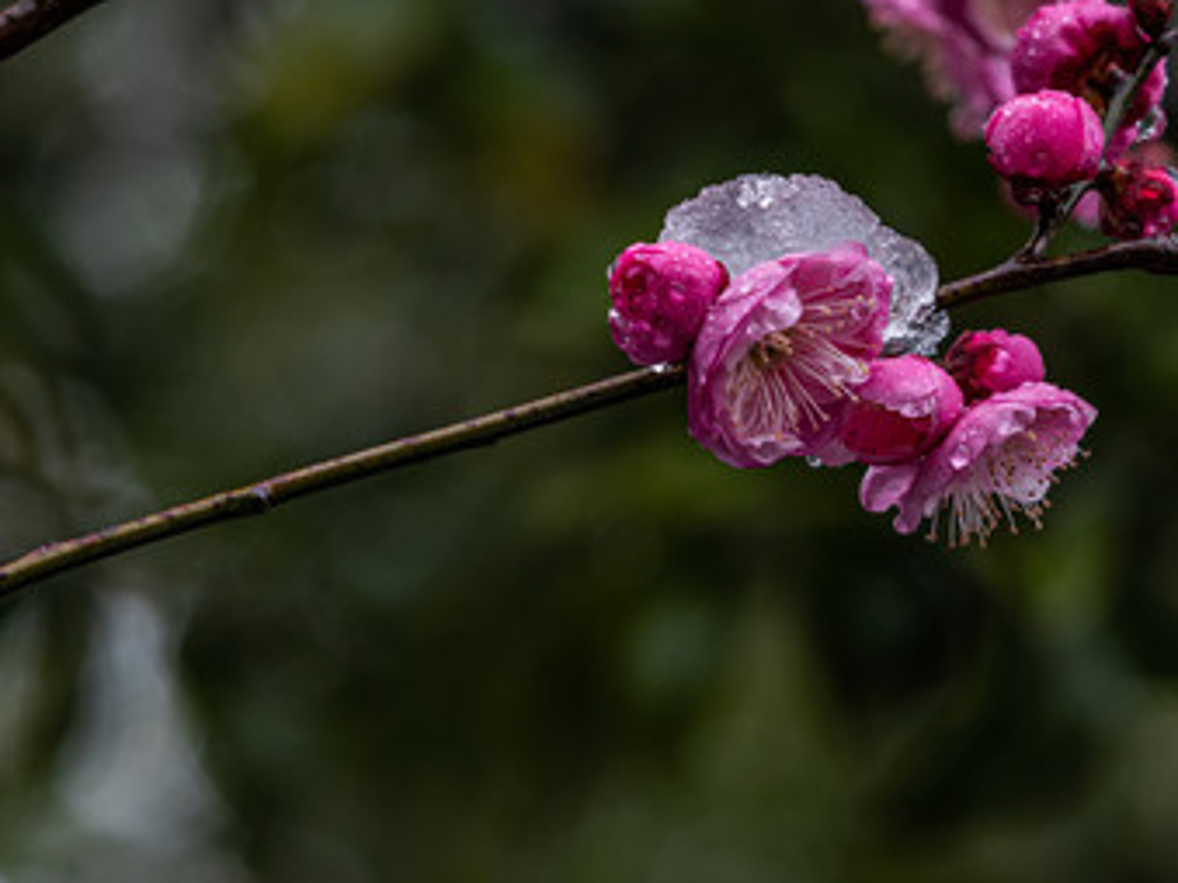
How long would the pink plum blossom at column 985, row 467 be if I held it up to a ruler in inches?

Around 1.0 in

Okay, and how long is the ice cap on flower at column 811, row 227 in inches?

Around 1.1 in

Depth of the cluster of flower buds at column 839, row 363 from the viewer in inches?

Around 11.9 in

